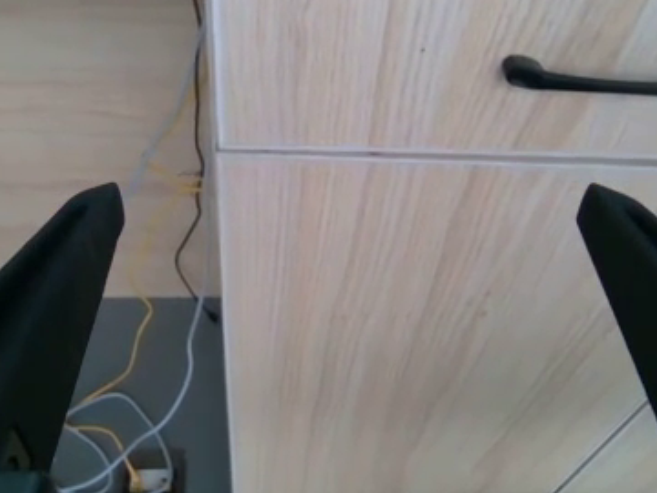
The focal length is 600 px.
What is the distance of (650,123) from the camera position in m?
0.379

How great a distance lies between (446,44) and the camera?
32.0 cm

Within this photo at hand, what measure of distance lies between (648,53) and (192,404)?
3.059ft

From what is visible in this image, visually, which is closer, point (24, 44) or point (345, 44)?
point (345, 44)

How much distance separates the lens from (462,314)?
0.543 meters

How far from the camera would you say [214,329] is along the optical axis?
1.162m

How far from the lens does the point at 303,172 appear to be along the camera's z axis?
0.384 meters

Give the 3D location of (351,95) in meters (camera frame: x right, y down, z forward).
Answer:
(0.012, -0.085, 0.340)

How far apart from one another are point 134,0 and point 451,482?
2.630 feet

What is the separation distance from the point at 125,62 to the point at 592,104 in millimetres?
649

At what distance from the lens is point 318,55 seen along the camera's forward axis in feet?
1.039

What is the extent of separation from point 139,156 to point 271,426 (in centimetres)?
48.6

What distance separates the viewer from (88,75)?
2.705ft

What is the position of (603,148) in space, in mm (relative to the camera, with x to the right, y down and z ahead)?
(177, -63, 392)

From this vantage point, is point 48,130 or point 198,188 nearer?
point 48,130

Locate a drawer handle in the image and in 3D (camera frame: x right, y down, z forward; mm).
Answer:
[615, 84], at (158, -89, 334)

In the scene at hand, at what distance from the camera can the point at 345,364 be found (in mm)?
597

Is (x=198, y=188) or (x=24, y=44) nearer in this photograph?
(x=24, y=44)
